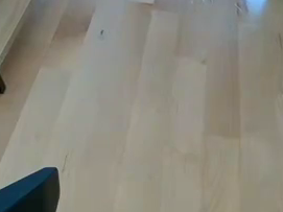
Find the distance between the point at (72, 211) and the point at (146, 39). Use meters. 0.285 m
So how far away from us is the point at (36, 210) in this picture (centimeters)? 8.9 cm
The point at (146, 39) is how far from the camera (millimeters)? 528 mm
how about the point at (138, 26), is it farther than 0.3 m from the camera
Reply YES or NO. YES
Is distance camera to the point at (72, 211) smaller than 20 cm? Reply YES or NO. NO
